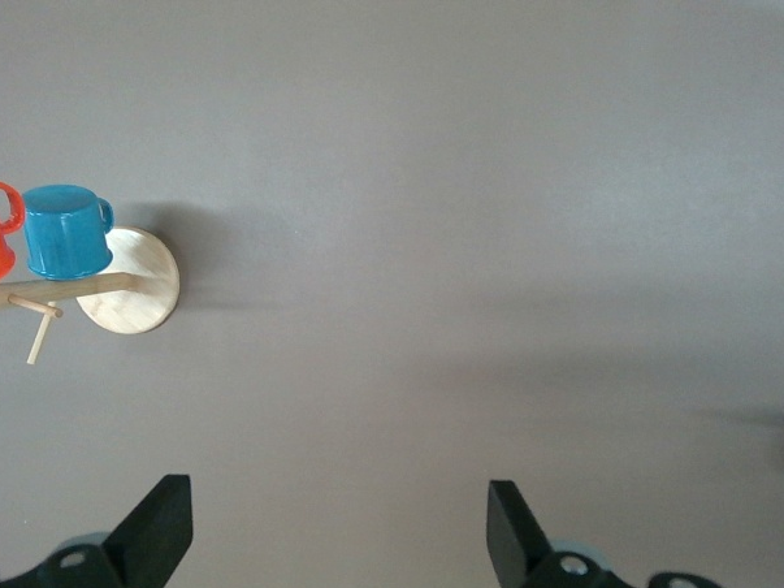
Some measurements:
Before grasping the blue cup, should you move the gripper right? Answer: no
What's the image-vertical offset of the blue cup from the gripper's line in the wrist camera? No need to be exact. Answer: up: 12 centimetres
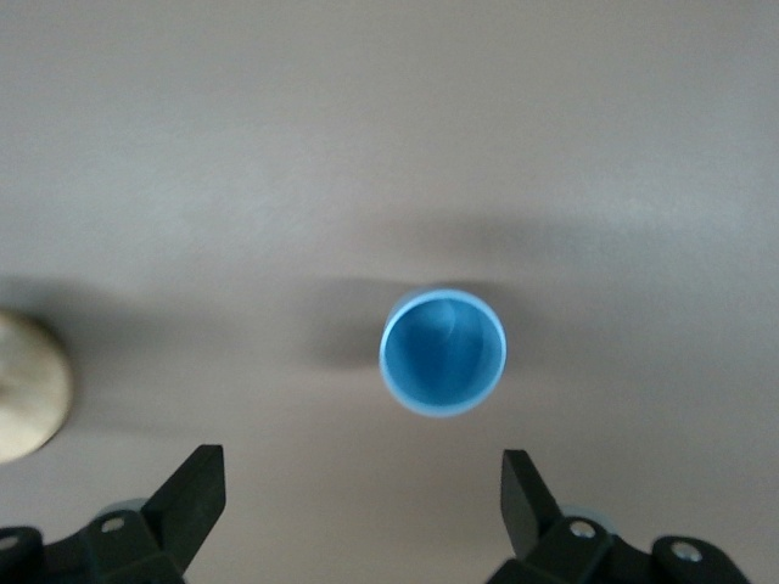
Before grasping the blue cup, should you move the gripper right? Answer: yes
